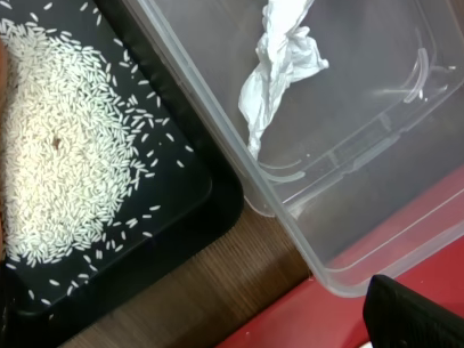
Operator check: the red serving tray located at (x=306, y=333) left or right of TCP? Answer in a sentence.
The red serving tray located at (x=306, y=333) lies to the gripper's right.

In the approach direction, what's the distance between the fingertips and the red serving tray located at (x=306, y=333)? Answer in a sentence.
The fingertips would come level with the red serving tray located at (x=306, y=333) after a forward move of 13.4 cm.

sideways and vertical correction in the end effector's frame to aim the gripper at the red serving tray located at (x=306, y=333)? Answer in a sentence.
To center the red serving tray located at (x=306, y=333) on the tool axis, the gripper moves 9.4 cm right and 17.9 cm down.

